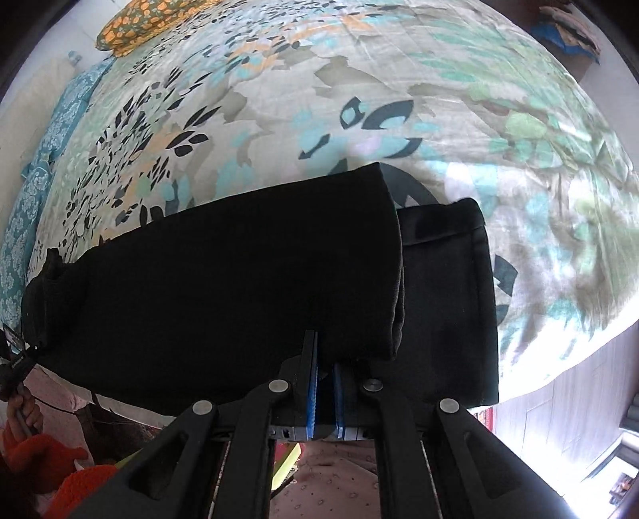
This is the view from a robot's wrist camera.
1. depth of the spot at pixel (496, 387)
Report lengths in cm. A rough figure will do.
11
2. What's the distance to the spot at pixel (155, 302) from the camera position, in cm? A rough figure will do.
16
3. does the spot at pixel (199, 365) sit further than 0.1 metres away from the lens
Yes.
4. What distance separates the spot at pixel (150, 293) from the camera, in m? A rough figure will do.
0.17
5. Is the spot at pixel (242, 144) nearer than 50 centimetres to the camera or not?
Yes.
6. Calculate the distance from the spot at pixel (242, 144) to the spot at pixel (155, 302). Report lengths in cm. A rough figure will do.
16
